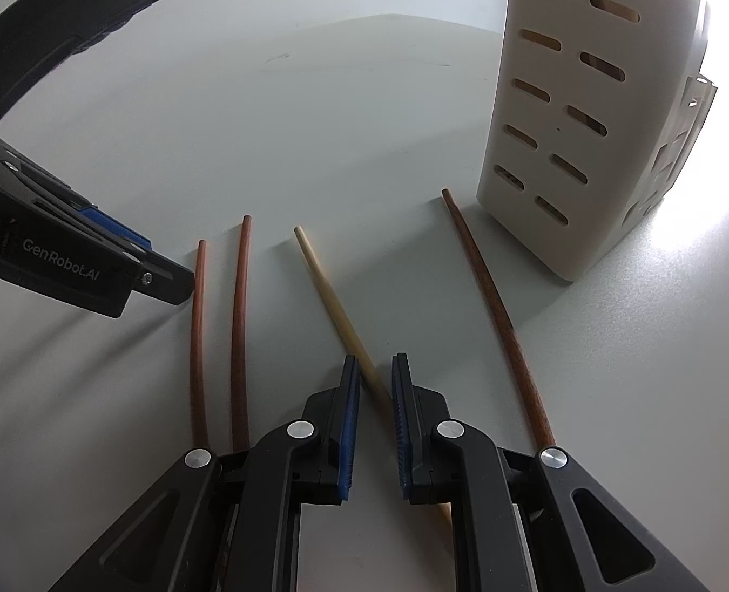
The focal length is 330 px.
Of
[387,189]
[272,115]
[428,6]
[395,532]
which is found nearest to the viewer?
[395,532]

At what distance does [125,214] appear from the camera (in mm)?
210

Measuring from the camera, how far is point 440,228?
7.06 inches

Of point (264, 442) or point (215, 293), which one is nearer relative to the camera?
point (264, 442)

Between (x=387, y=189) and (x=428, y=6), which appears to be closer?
(x=387, y=189)

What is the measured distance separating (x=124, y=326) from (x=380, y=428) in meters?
0.148

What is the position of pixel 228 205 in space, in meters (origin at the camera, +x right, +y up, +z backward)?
(-0.092, 0.060, -0.204)

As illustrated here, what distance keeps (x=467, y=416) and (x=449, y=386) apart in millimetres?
15

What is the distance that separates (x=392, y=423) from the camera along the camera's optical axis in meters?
0.120

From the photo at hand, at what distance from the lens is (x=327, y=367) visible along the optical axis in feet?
0.445

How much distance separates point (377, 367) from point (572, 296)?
0.108 meters

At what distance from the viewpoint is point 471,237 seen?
0.562 ft

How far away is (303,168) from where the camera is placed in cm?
22.2

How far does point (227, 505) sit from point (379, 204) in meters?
0.174

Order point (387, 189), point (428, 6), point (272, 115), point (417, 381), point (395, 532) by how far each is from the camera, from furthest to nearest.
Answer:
point (428, 6), point (272, 115), point (387, 189), point (417, 381), point (395, 532)

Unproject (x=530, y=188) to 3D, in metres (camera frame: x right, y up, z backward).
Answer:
(0.080, 0.052, -0.140)

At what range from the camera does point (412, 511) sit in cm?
10.1

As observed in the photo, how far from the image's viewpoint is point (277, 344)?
0.143 meters

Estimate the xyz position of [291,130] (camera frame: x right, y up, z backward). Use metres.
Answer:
(-0.064, 0.142, -0.257)

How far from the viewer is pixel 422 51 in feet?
1.303

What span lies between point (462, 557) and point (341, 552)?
0.070m

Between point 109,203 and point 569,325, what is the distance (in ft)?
1.155

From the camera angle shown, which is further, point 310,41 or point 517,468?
point 310,41
